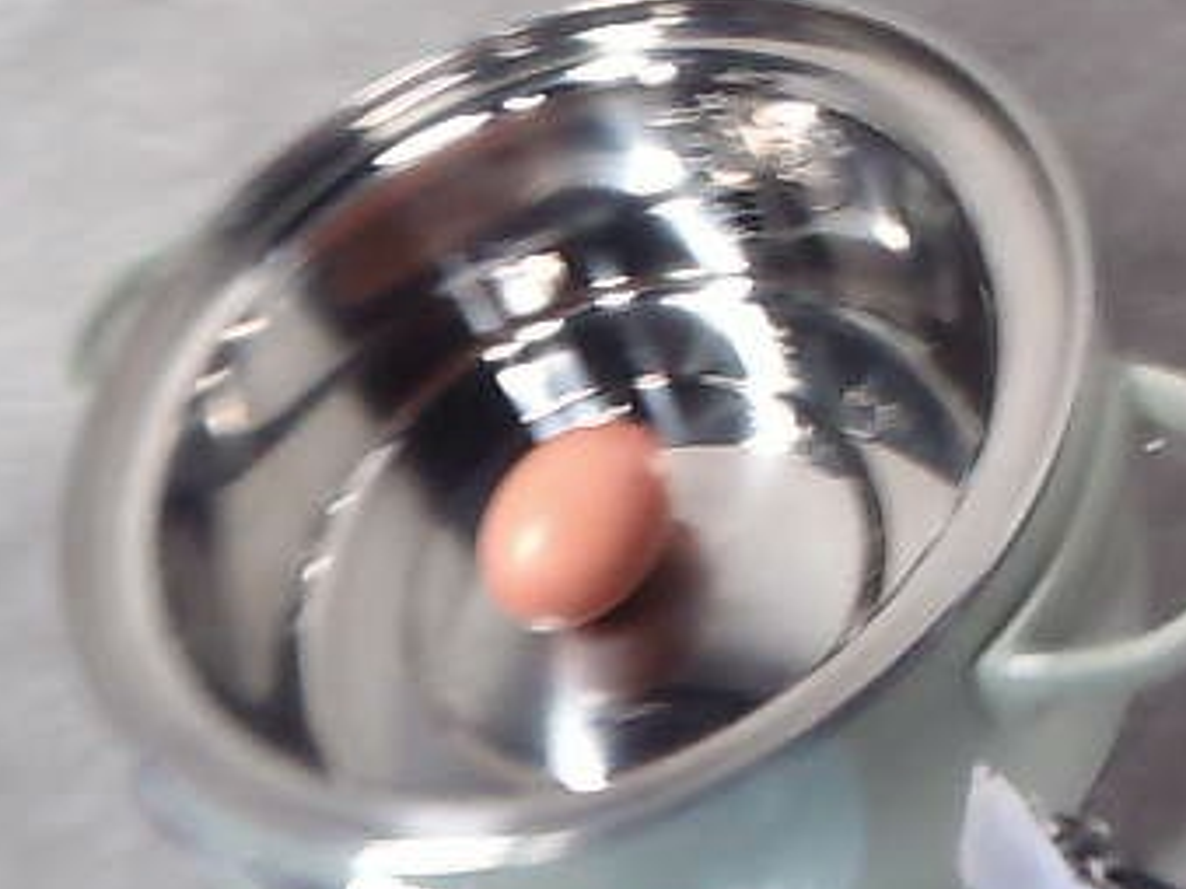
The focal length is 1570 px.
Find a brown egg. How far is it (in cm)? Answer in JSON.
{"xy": [572, 540], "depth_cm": 38.2}
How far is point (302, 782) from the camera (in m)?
0.32
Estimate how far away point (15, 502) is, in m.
0.60
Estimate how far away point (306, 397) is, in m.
0.43
